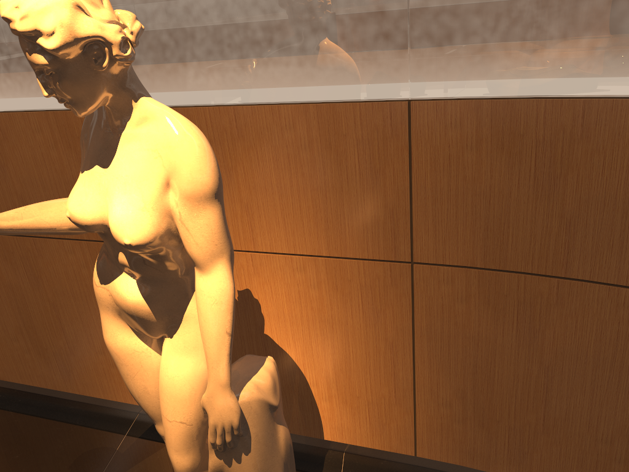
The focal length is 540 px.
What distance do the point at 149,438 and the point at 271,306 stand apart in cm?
97

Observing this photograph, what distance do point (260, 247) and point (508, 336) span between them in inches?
34.3

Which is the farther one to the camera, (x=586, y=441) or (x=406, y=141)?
(x=586, y=441)

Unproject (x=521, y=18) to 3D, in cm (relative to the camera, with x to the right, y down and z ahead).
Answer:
(52, -54, 136)

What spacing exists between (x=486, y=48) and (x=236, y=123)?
78 centimetres

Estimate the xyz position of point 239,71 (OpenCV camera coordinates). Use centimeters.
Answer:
(-23, -50, 167)

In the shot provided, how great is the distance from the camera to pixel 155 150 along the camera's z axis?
3.63 feet

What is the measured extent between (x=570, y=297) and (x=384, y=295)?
57 centimetres

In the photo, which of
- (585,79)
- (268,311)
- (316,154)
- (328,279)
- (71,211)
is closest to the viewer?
(71,211)

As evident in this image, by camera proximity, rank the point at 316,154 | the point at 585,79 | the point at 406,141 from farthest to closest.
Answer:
1. the point at 316,154
2. the point at 406,141
3. the point at 585,79

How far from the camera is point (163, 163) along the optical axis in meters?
1.11

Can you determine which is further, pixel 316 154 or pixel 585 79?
pixel 316 154

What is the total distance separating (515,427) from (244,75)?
1.47 metres

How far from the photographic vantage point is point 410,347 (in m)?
1.88

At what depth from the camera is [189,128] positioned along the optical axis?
1108mm

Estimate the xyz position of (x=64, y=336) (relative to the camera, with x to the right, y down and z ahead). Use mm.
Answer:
(-1126, 453, 2457)

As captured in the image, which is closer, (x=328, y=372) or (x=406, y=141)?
(x=406, y=141)

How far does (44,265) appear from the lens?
2.31 metres

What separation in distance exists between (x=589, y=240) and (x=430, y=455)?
1.03 meters

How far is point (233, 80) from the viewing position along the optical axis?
169 cm

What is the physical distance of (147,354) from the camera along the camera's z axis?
1469 mm

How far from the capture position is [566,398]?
1.73m

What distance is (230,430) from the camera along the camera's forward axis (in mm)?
1231
